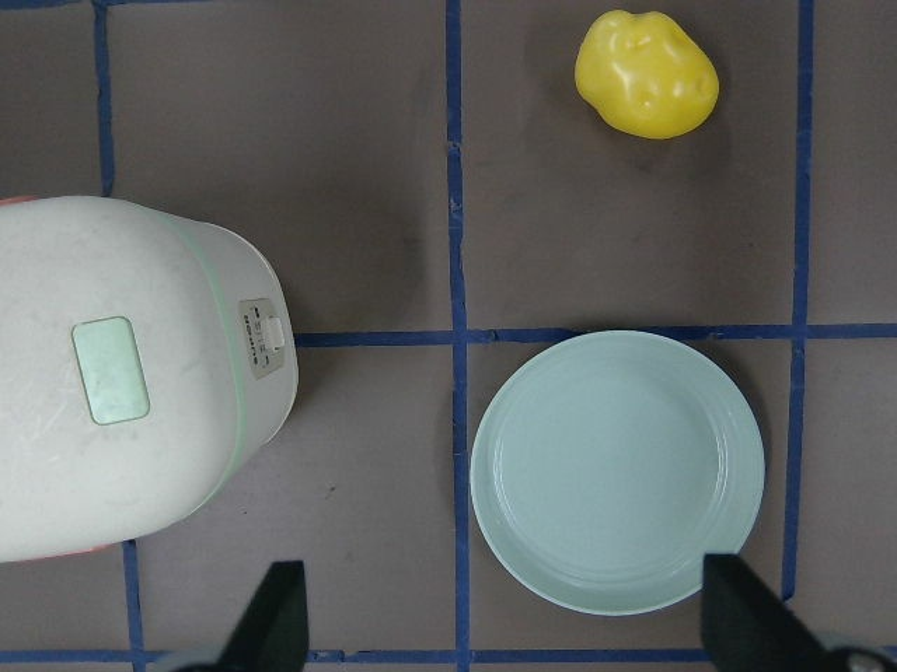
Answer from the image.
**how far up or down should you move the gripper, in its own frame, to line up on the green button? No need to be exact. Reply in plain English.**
You need 4 cm up.

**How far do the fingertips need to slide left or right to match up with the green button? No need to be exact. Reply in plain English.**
Something like 16 cm to the left.

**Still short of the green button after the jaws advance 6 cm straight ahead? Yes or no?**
yes

